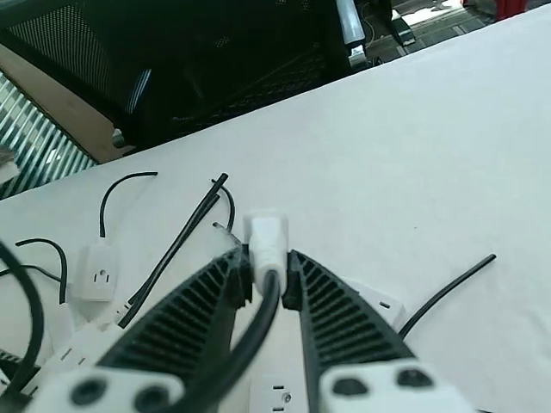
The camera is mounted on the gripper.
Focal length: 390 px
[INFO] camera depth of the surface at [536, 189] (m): 0.278
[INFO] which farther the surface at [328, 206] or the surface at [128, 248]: surface at [128, 248]
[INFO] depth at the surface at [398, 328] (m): 0.247
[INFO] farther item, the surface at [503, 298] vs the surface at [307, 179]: surface at [307, 179]
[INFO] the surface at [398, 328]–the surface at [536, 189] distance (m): 0.143
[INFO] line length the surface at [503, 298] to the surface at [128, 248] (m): 0.319
